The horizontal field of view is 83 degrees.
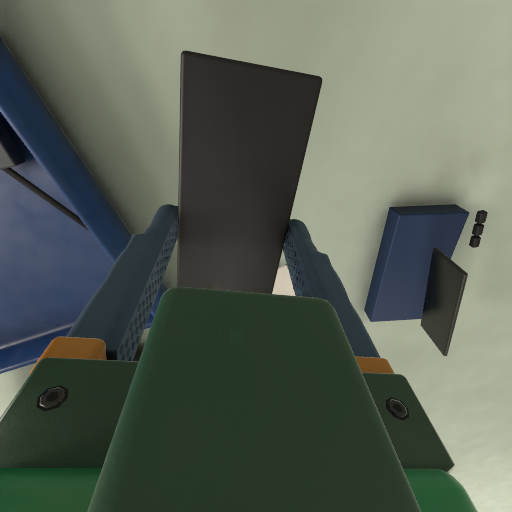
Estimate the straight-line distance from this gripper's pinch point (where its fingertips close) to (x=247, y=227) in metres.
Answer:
0.014

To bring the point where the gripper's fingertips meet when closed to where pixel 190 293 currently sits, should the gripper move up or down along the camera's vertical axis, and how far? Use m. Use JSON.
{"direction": "down", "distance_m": 0.024}

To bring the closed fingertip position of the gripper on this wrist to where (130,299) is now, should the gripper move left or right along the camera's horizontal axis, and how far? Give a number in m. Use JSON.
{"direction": "left", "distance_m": 0.026}

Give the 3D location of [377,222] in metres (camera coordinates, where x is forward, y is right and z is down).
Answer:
(0.383, 0.163, -0.045)

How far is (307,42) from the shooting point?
0.275 m

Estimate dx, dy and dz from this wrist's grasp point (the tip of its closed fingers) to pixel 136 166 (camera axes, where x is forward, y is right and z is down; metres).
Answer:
(0.158, -0.122, -0.084)

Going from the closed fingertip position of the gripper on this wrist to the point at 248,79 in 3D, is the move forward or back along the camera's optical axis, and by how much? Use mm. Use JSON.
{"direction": "back", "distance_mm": 47}

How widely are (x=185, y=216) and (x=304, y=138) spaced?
0.071 m

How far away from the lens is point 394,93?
303mm

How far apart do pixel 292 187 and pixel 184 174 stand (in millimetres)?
54

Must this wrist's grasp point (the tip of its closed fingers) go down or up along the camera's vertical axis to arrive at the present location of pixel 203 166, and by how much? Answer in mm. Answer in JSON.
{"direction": "up", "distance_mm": 25}

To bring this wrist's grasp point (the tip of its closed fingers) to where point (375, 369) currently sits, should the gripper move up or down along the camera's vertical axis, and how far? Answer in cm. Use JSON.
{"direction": "down", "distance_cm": 4.9}

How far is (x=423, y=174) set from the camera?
0.352 m

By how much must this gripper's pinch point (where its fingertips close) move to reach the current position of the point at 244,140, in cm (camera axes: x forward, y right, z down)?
(-3.5, 0.8, -3.6)

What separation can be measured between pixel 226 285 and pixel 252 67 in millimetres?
113

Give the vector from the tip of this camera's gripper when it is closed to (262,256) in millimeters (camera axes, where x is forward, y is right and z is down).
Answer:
(-1, 17, 18)

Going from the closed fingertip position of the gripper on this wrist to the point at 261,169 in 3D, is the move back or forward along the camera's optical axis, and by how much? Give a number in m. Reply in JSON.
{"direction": "back", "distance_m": 0.027}

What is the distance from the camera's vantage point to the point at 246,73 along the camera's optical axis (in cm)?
11.9

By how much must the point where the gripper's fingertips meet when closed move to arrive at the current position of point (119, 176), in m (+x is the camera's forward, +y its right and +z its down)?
(0.162, -0.144, -0.074)

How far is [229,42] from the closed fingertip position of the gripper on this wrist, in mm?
211
